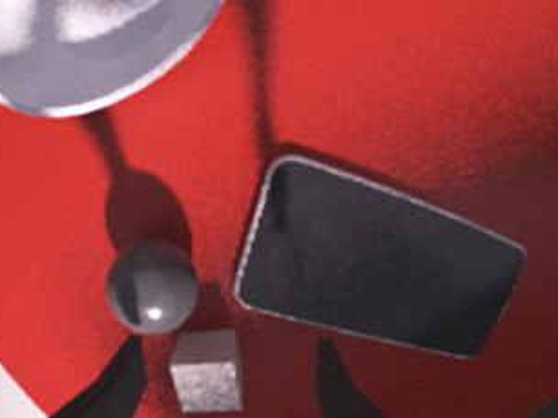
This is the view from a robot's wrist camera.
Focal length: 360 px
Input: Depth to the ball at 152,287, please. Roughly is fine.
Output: Looks like 5 in.
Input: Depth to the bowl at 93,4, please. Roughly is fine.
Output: Looks like 5 in.
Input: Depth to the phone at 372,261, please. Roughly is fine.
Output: Looks like 7 in.
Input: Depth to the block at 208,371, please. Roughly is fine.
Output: Looks like 6 in.
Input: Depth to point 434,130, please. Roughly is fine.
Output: Looks like 7 in.
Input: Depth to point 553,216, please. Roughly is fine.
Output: Looks like 7 in.
